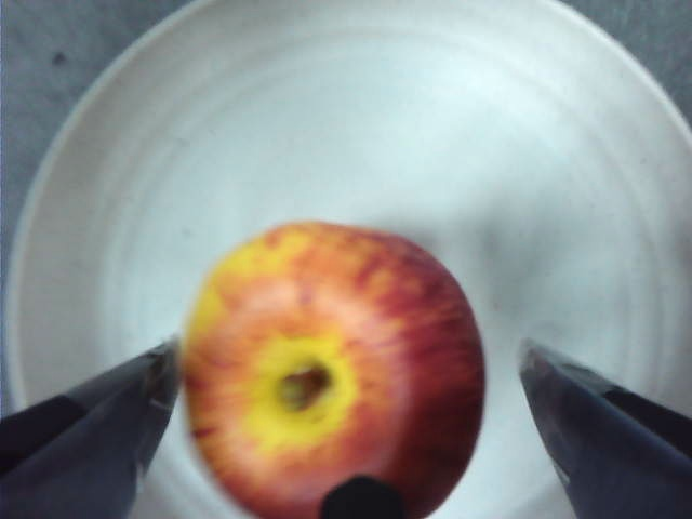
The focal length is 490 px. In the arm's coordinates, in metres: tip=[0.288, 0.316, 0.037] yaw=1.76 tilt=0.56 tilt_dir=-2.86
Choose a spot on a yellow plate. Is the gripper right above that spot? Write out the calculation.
Yellow plate: at (325, 130)
Where the gripper would land: (354, 352)
Offset right in the picture ≈ -0.013 m
Offset up in the picture ≈ 0.076 m
Picture right, in the arm's axes = (cos(yaw), sin(yaw)) = (cos(1.76), sin(1.76)) = (-0.188, 0.982)
Picture up, in the arm's axes = (-sin(yaw), cos(yaw)) = (-0.982, -0.188)
Move = offset right · picture right + offset up · picture up = -0.013 · (-0.188, 0.982) + 0.076 · (-0.982, -0.188) = (-0.072, -0.027) m
Target = tip + move = (0.288, 0.316) + (-0.072, -0.027) = (0.216, 0.289) m
Length of the move = √((-0.072)² + (-0.027)²) = 0.077 m
Lined up (within 0.02 m)? 0.077 ≥ 0.02, so no
